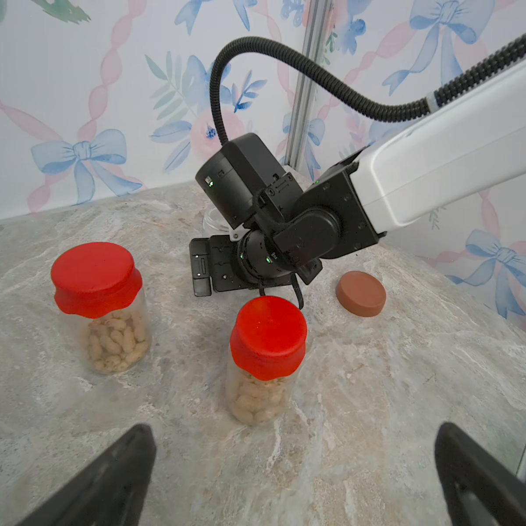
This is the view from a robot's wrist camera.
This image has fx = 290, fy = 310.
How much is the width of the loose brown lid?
Roughly 7.9 cm.
